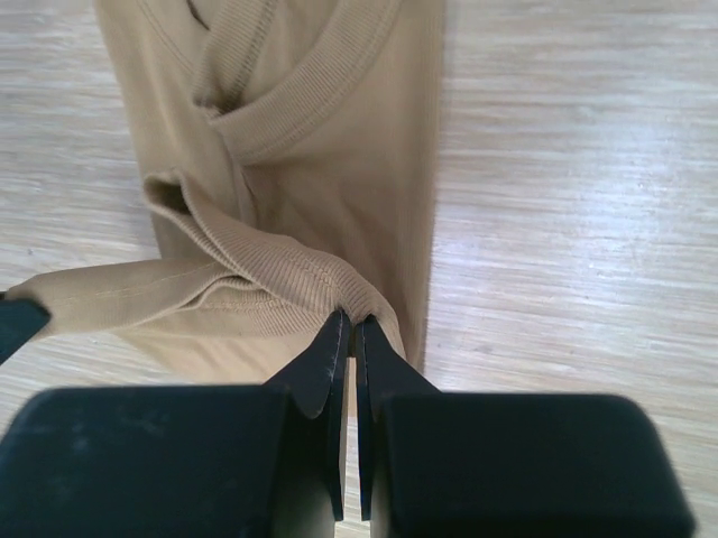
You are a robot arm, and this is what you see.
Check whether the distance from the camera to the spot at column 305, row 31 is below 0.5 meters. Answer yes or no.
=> Yes.
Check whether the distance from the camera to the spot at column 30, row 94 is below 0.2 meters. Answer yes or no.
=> No.
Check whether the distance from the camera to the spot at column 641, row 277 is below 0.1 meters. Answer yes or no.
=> No.
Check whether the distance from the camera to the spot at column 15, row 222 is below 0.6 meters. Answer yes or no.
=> Yes.
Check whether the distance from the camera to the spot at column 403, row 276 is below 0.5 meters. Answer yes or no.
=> Yes.
